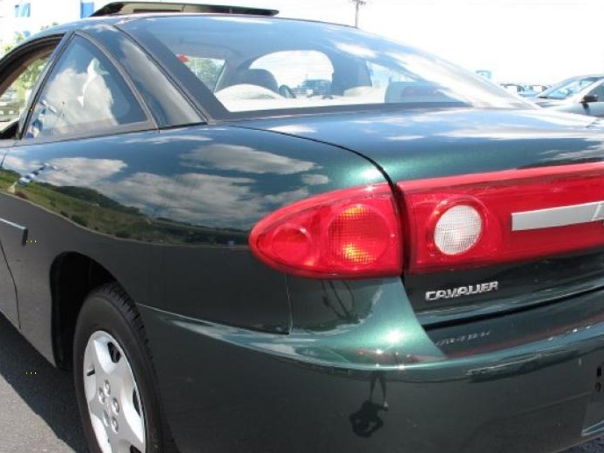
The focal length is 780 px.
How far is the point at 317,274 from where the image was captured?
1.74 metres

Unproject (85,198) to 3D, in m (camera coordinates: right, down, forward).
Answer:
(-0.66, -0.08, 2.36)

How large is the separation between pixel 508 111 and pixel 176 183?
3.85ft

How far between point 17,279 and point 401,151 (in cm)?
176

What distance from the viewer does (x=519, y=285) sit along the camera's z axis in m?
1.94

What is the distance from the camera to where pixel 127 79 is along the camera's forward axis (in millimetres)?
2541

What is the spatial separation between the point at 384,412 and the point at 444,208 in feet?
1.57

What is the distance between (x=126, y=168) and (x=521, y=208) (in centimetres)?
110

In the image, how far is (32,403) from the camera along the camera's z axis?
330cm

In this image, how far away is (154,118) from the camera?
2357mm

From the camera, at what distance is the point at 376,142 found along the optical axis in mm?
1897

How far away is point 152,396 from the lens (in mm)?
2080

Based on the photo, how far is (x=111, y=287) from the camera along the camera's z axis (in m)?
2.29

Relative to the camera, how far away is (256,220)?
70.7 inches

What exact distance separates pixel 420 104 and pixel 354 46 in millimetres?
579

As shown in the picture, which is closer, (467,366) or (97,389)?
(467,366)

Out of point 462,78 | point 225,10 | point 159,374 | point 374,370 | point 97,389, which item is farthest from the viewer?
point 225,10

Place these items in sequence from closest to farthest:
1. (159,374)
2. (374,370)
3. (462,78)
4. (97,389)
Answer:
(374,370) < (159,374) < (97,389) < (462,78)

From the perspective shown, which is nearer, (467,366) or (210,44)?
(467,366)

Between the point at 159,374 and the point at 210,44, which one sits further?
the point at 210,44

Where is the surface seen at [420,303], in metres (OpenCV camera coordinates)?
(0.27, 0.18, 1.80)

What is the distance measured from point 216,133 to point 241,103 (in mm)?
327

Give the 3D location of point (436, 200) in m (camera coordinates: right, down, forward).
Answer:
(0.31, -0.06, 1.77)
